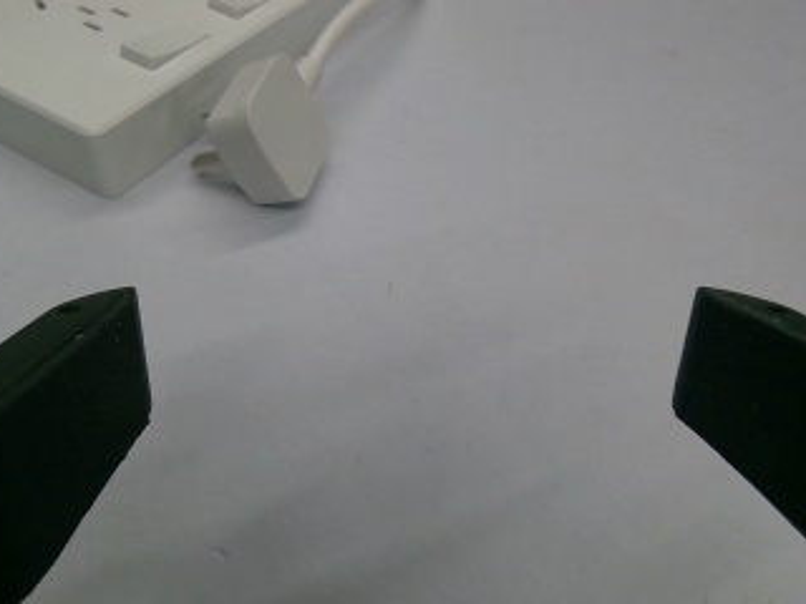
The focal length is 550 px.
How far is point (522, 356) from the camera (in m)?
0.153
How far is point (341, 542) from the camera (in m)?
0.118
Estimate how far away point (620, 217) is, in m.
0.192
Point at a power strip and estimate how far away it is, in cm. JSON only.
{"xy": [79, 76], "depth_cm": 16.8}
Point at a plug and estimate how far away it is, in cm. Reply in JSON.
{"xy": [273, 129], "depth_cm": 15.8}
